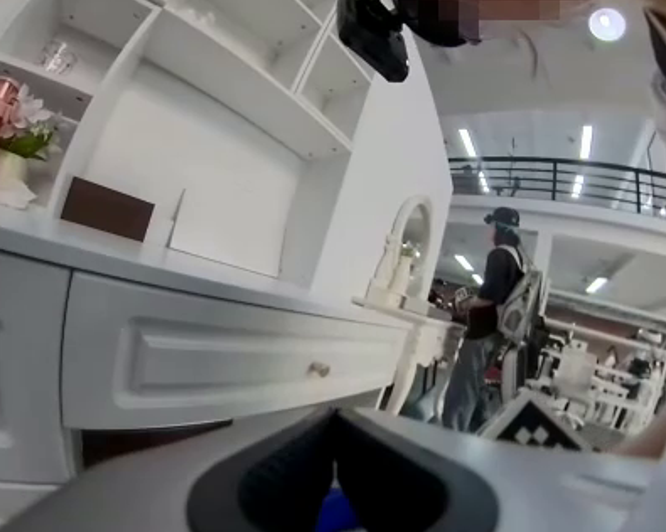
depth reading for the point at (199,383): 0.234 m
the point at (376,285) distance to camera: 1.529 m
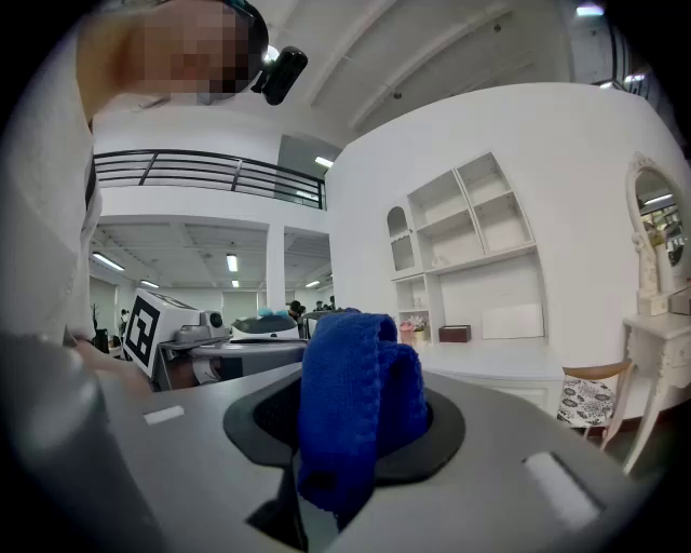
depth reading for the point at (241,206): 1.936 m
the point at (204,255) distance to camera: 2.975 m
